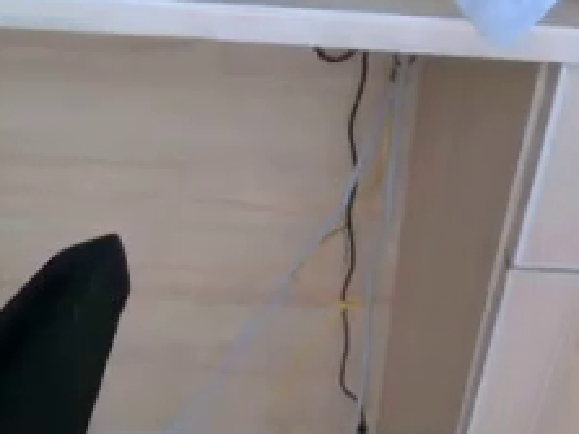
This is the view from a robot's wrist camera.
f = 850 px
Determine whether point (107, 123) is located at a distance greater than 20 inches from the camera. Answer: Yes.
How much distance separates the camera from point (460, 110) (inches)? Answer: 26.3 inches.
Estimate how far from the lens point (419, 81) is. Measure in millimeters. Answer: 906 millimeters.
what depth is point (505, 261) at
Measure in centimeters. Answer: 50.8 centimeters.
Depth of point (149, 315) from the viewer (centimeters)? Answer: 120.7 centimeters.
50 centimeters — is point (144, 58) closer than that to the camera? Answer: No.
